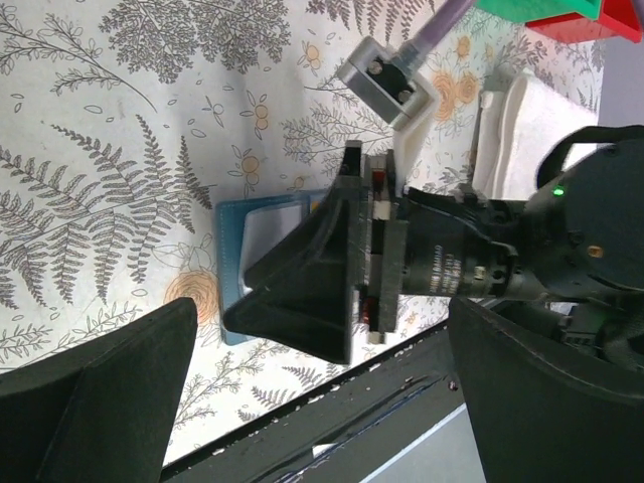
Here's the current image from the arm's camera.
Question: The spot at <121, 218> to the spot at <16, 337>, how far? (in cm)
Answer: Approx. 8.3 cm.

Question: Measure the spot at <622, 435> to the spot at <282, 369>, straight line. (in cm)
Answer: Approx. 30.7 cm.

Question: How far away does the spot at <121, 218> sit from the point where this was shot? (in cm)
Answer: Approx. 25.5 cm.

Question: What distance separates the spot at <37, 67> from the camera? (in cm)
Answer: Approx. 21.8 cm.

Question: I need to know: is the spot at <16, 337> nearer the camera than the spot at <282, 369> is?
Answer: Yes.

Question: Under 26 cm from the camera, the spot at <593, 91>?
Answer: No.

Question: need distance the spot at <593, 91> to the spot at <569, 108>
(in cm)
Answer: Approx. 18.3 cm.

